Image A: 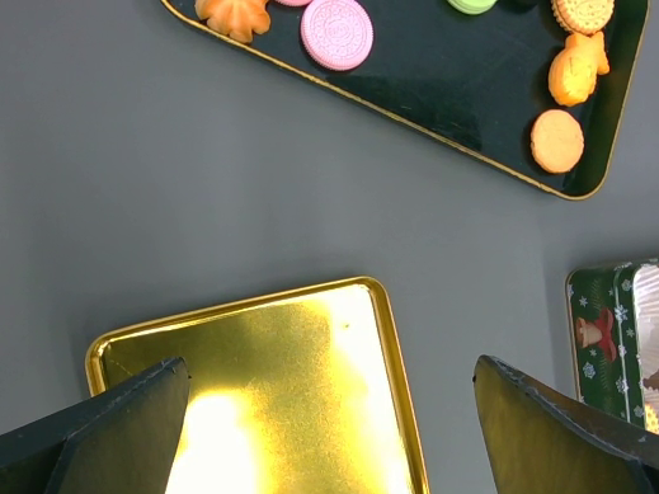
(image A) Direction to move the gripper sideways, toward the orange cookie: right.
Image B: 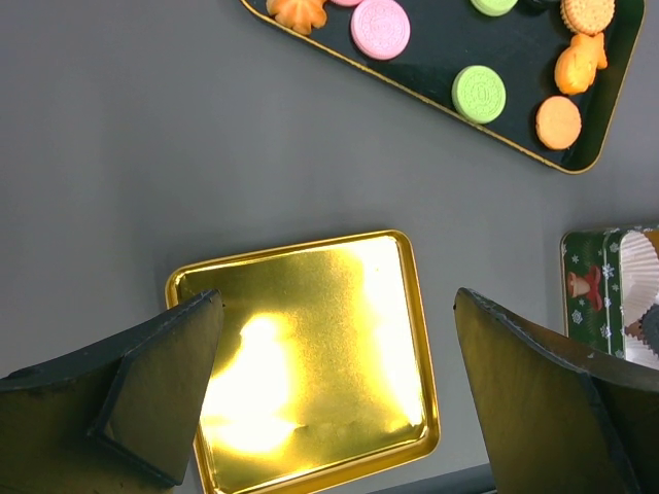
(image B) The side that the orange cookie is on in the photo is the right.
